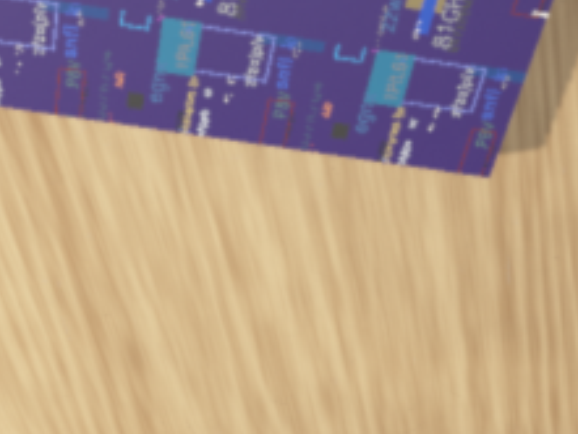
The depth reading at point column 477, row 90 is 0.368 meters.
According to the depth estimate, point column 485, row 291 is 0.434 meters from the camera.
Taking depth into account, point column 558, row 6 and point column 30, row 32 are 0.150 meters apart.
